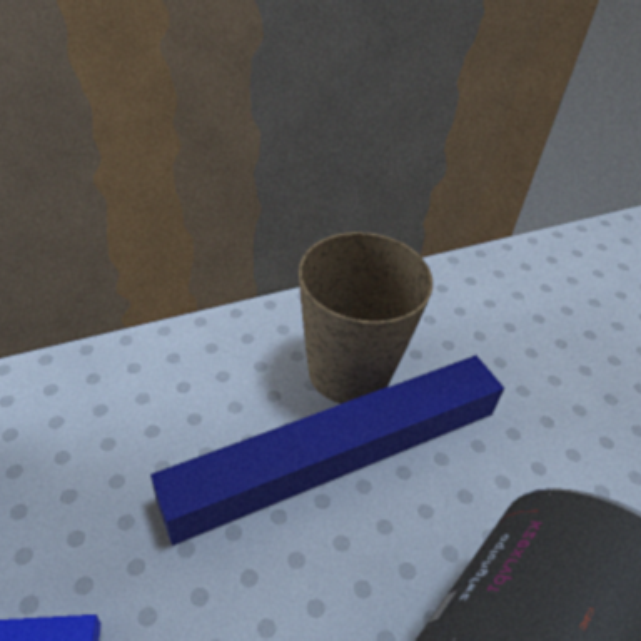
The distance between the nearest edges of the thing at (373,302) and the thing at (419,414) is 0.2 inches.
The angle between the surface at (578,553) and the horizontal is 24 degrees.
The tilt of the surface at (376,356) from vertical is 7 degrees.
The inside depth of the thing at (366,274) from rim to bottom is 2.2 inches.
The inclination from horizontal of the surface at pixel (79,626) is 0 degrees.
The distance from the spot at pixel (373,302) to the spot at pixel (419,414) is 2.2 inches.
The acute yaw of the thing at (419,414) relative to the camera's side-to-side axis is 27 degrees.
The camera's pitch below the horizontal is 46 degrees.
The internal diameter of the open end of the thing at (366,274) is 1.9 inches.
